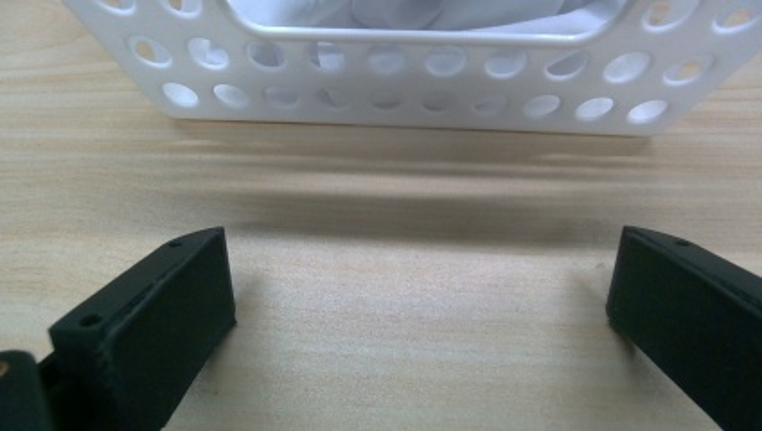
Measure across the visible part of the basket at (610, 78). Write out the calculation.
True span ≈ 14.7 cm
Opposite edges: (124, 68), (735, 68)
Span in the image = 735 - 124 = 611 px
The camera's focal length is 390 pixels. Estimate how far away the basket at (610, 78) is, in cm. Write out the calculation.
Distance = focal length * true span / span in the image = 390 * 14.7 / 611 = 9.4 cm
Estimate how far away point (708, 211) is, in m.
0.109
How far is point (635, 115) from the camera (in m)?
0.107
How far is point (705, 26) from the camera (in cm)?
7.9
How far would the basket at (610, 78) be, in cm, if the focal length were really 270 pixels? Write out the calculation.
Distance = focal length * true span / span in the image = 270 * 14.7 / 611 = 6.5 cm
